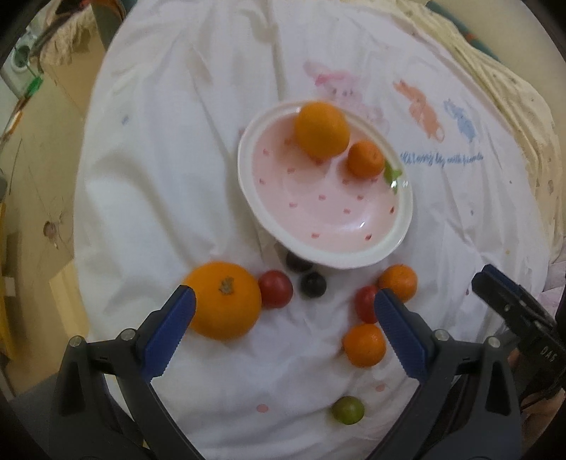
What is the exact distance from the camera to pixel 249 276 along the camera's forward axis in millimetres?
156

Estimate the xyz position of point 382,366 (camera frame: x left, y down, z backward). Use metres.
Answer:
(-0.103, 0.145, -0.177)

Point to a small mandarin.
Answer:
(365,158)

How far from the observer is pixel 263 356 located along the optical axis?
16.4 cm

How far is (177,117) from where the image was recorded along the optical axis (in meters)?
0.19

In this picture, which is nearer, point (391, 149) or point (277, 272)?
point (277, 272)

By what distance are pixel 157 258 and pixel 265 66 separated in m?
0.27

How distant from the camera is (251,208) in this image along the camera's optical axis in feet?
0.57

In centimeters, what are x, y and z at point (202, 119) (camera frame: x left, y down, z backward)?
(8.7, -11.4, -20.1)

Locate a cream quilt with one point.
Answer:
[512,88]

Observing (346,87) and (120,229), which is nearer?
(120,229)

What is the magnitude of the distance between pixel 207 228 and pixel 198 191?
0.03 meters

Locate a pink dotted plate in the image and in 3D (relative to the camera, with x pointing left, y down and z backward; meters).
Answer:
(405, 197), at (-0.141, -0.034, -0.225)

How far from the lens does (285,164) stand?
225mm

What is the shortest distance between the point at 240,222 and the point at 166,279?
3.17 inches

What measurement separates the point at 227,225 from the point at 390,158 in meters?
0.21

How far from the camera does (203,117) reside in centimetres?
20.1

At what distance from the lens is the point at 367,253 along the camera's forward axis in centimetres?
19.5

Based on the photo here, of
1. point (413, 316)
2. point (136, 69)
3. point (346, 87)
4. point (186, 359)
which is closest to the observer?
point (413, 316)

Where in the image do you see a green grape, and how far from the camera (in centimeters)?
[348,409], 14.6 centimeters

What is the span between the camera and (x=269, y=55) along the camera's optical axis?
0.24 meters
